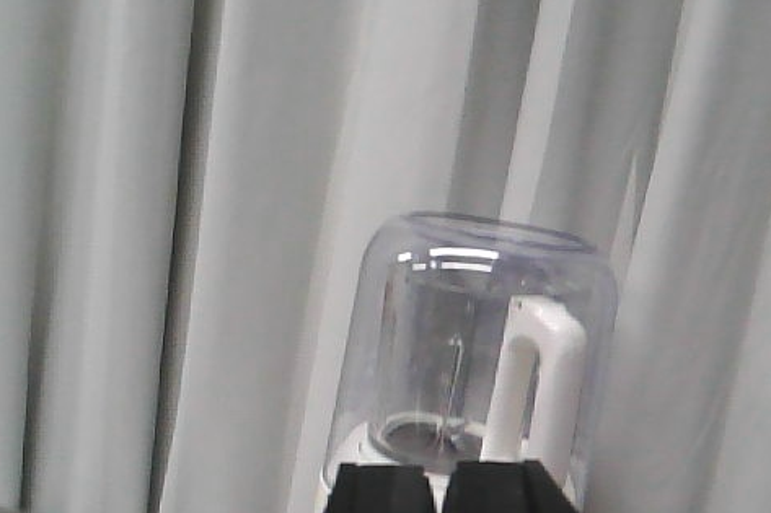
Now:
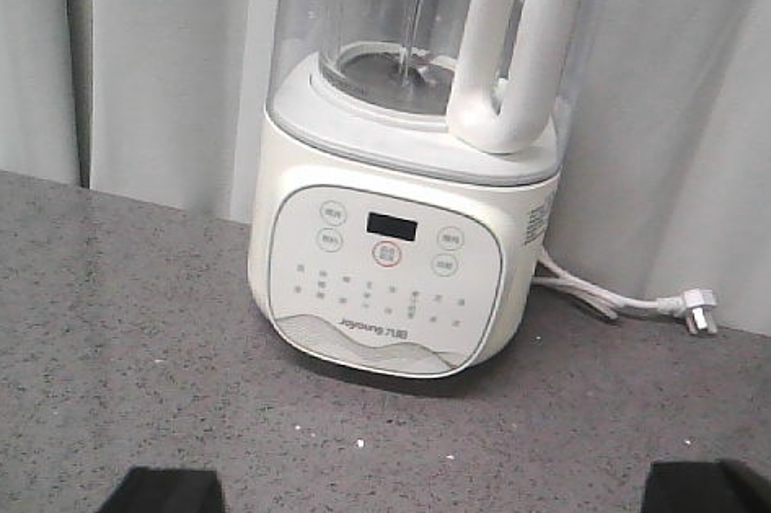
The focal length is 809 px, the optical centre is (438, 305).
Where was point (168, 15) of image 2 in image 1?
[244, 390]
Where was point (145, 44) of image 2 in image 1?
[222, 414]
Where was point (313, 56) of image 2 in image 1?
[363, 425]
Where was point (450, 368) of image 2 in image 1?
out of view
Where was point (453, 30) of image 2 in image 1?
[481, 406]
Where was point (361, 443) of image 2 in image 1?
out of view
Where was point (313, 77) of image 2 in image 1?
[362, 445]
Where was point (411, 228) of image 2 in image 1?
out of view
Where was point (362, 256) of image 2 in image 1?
out of view
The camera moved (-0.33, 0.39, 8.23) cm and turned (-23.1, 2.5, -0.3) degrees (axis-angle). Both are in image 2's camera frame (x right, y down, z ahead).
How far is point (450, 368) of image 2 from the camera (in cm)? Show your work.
Match in image 1: out of view, so can't triangulate
Estimated depth ≈ 54.0 cm
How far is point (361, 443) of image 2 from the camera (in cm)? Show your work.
Match in image 1: out of view, so can't triangulate
Estimated depth ≈ 51.5 cm
